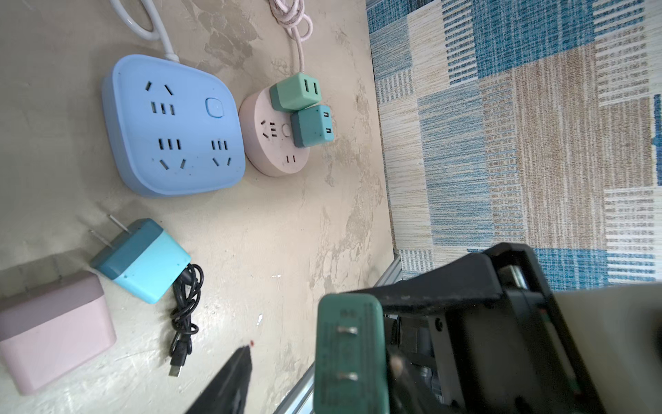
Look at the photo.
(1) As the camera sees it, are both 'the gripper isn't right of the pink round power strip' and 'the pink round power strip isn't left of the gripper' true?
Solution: no
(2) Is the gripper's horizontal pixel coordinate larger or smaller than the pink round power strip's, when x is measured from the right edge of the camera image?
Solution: smaller
